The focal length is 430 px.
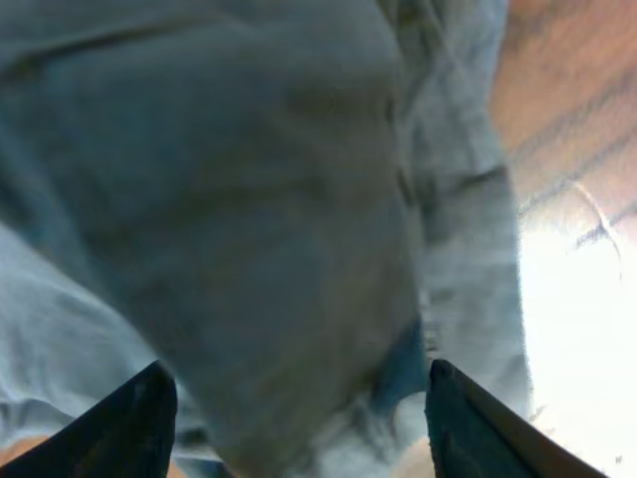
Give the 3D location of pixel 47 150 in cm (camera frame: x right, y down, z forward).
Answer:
(-8.3, -2.7, 12.7)

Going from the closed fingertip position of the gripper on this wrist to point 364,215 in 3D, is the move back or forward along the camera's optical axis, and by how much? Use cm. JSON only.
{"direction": "forward", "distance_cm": 2.3}

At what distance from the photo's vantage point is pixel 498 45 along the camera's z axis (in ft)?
0.35

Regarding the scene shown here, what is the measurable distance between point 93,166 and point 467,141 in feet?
0.35

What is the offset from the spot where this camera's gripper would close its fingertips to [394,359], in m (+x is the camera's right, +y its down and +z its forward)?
(0.027, 0.002, 0.037)

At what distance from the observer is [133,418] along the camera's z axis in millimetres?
71

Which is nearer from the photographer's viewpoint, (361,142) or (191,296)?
(361,142)

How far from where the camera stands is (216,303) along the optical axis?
13.3cm

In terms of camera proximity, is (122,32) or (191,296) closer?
(122,32)

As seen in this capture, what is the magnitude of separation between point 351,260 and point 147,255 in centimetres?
6.3

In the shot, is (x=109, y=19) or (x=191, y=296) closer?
(x=109, y=19)

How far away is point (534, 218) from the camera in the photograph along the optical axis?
0.12m

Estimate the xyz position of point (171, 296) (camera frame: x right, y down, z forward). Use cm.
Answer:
(-4.7, 1.8, 13.5)

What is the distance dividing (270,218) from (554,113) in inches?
3.07

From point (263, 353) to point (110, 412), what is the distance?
0.07 m

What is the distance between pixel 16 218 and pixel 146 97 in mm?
63

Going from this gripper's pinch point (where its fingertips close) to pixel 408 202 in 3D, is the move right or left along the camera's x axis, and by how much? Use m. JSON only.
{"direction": "right", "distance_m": 0.028}

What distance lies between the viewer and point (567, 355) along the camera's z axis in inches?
5.04

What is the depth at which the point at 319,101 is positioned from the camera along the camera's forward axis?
0.11 metres

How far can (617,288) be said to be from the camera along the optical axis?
119 millimetres

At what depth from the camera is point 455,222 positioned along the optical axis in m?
0.12

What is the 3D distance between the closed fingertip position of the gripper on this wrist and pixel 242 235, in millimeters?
50

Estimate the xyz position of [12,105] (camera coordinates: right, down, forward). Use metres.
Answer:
(-0.092, -0.040, 0.124)

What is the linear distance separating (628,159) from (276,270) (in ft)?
0.31

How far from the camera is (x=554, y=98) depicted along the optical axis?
4.24 inches
